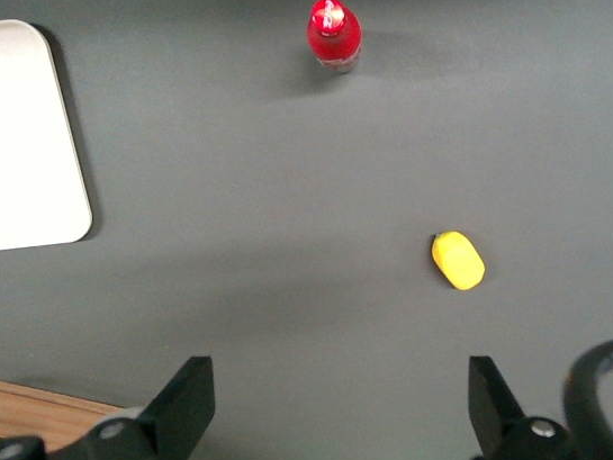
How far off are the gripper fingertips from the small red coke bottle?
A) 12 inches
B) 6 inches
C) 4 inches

A)

